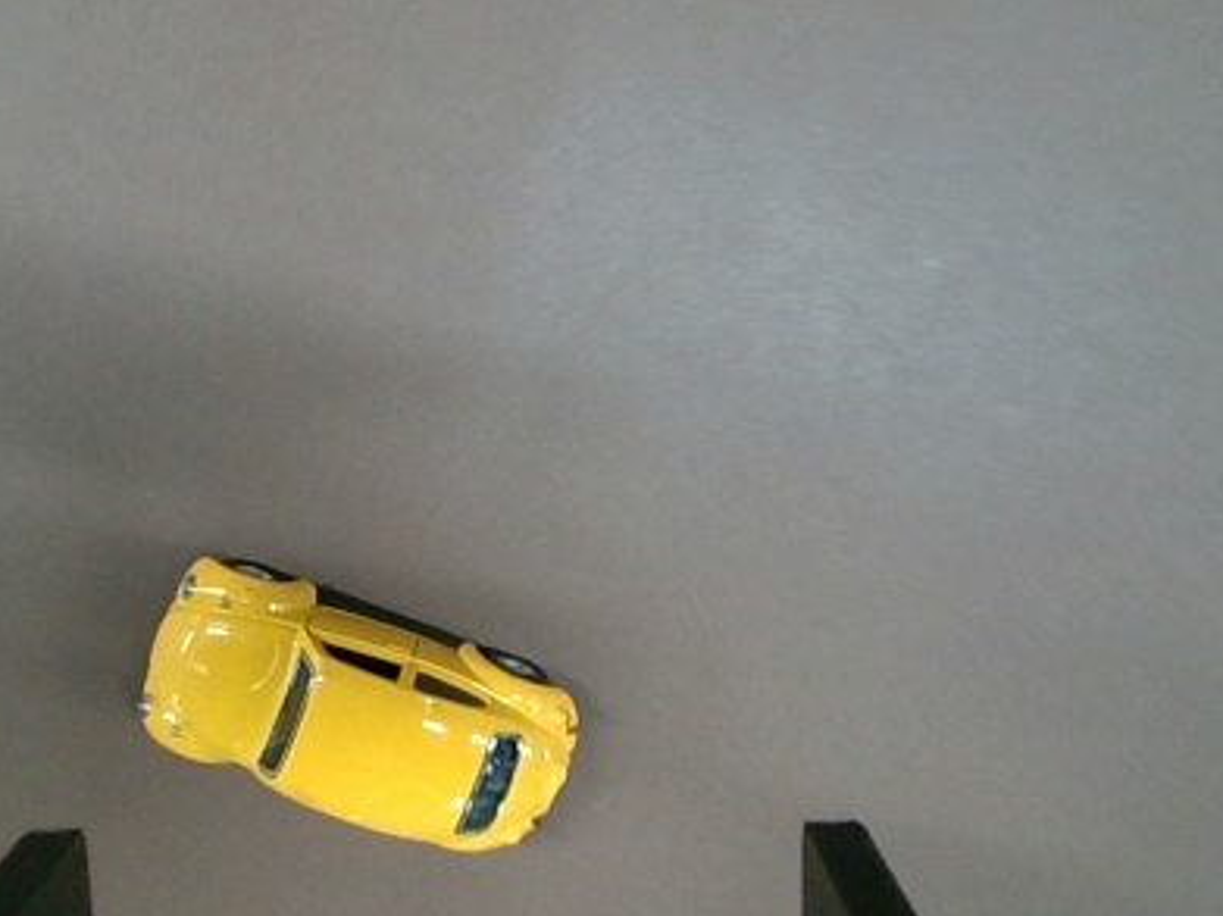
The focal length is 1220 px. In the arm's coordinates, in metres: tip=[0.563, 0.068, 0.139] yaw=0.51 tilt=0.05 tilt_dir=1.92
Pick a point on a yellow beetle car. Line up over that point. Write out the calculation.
Yellow beetle car: pixel (386, 723)
Spot straight below the gripper: (477, 601)
Gap right in the picture ~ -0.019 m
Gap up in the picture ~ -0.018 m
Picture right, in the arm's axes = (cos(yaw), sin(yaw)) = (cos(0.51), sin(0.51)) = (0.873, 0.488)
Picture up, in the arm's axes = (-sin(yaw), cos(yaw)) = (-0.488, 0.873)
Move = gap right * picture right + gap up * picture up = -0.019 * (0.873, 0.488) + (-0.018) * (-0.488, 0.873) = (-0.008, -0.025) m
Target = tip + move = (0.563, 0.068) + (-0.008, -0.025) = (0.555, 0.043) m
Distance to move = sqrt((-0.008)**2 + (-0.025)**2) = 0.026 m
Lined up before the move (within 0.02 m)? 0.026 >= 0.02, so no
